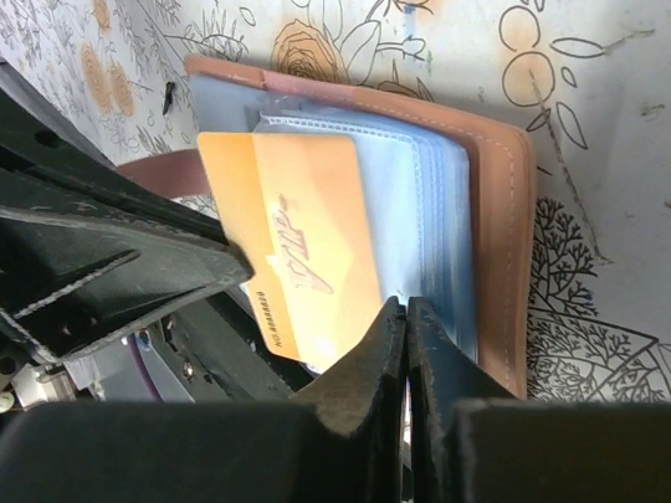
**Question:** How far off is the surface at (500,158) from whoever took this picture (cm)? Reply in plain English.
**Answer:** Relative to the camera, the surface at (500,158) sits at a depth of 11.0 cm.

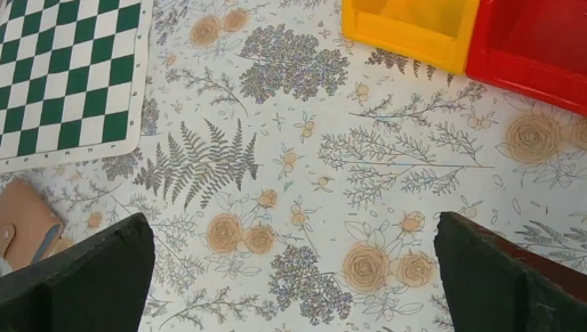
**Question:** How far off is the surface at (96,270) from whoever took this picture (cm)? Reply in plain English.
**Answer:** Relative to the camera, the surface at (96,270) sits at a depth of 10.8 cm.

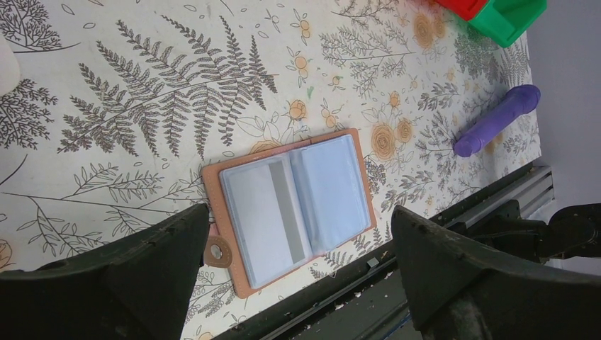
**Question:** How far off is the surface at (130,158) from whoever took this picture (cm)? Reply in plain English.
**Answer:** Relative to the camera, the surface at (130,158) sits at a depth of 19.3 cm.

